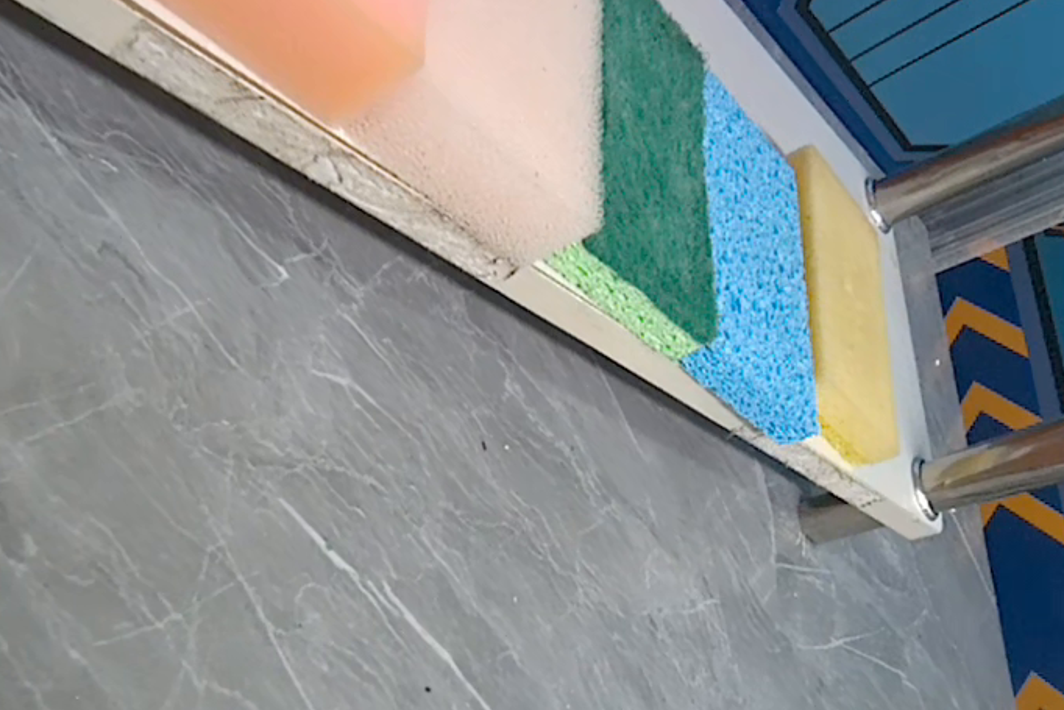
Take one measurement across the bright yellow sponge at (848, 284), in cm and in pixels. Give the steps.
Real size ~ 12.3 cm
Opposite edges: (837, 175), (867, 463)
Size in pixels = sqrt((867 - 837)**2 + (463 - 175)**2) = 290 px
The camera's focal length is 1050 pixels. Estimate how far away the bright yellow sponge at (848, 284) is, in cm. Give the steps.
Depth = focal length * real size / size in pixels = 1050 * 12.3 / 290 = 44.5 cm
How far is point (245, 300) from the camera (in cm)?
29.6
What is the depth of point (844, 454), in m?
0.447
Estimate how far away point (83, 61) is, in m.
0.273
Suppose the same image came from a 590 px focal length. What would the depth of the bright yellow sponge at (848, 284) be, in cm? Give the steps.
Depth = focal length * real size / size in pixels = 590 * 12.3 / 290 = 25.0 cm
